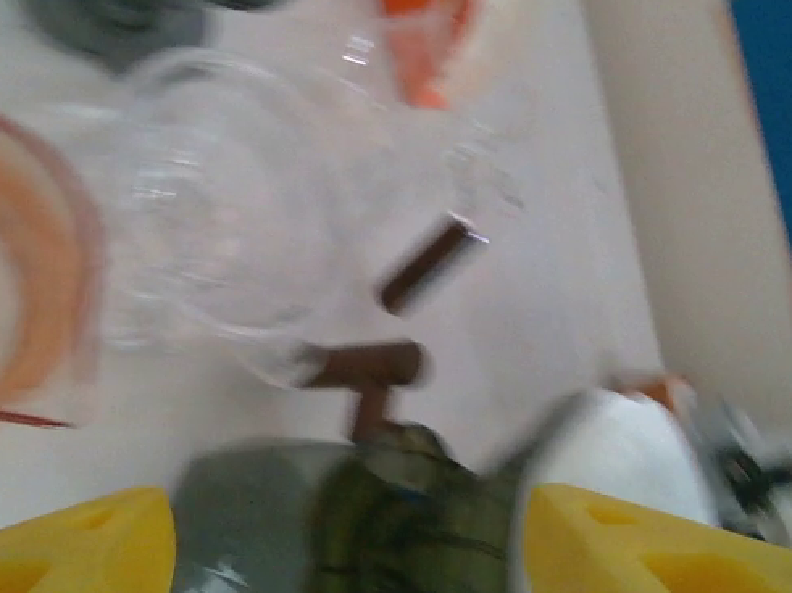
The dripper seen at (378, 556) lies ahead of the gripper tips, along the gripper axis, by 7 cm.
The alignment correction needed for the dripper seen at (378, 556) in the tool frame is 1 cm to the right and 9 cm down.
